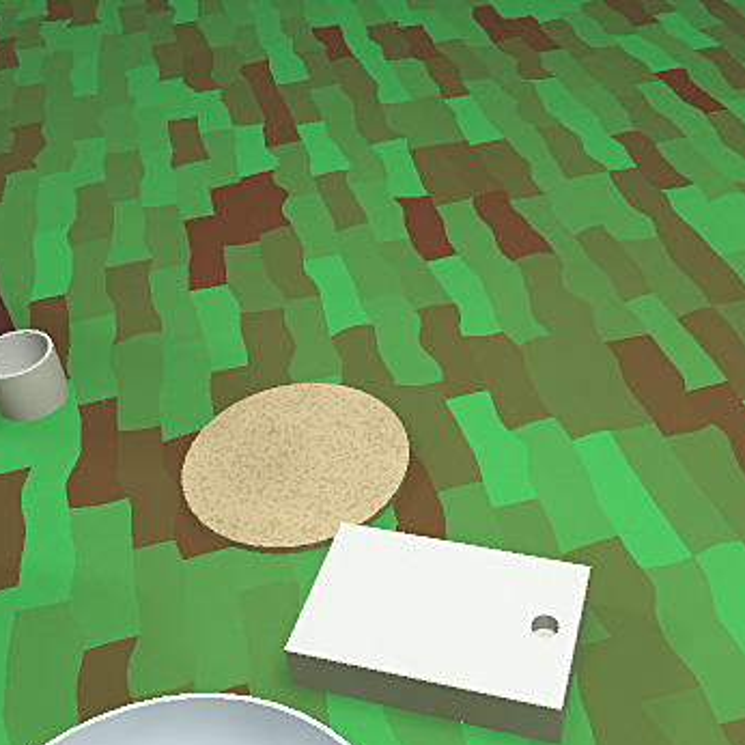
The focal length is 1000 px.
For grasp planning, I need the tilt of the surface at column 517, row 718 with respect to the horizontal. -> 90 deg
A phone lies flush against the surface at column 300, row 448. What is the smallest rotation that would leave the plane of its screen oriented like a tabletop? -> 0 deg
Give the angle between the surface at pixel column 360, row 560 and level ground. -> 0 deg
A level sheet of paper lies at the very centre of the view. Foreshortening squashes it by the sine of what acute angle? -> 40 deg
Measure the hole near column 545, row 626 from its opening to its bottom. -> 0.7 centimetres
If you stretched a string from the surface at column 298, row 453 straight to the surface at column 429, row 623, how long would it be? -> 10.9 centimetres
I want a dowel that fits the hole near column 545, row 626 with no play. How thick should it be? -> 0.9 centimetres
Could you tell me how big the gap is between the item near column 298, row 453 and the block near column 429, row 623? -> 0.9 centimetres
